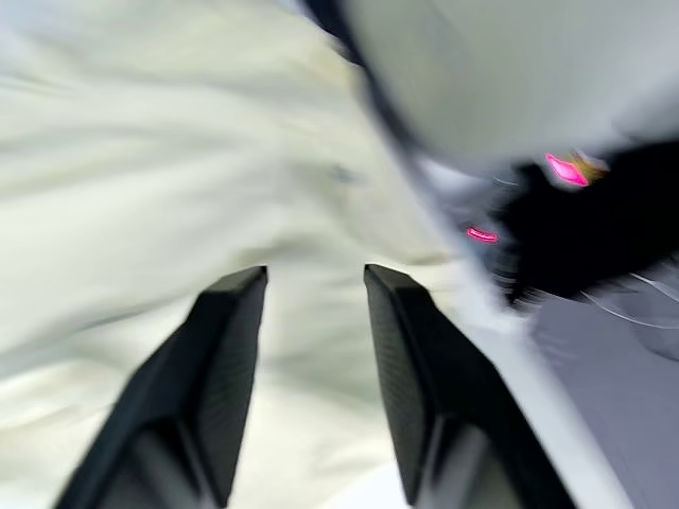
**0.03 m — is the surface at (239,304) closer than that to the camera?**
no

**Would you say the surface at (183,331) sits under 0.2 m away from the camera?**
yes

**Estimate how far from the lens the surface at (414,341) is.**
about 0.062 m

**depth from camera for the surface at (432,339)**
about 0.063 m

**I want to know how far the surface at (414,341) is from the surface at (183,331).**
about 0.046 m

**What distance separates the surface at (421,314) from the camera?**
about 0.068 m

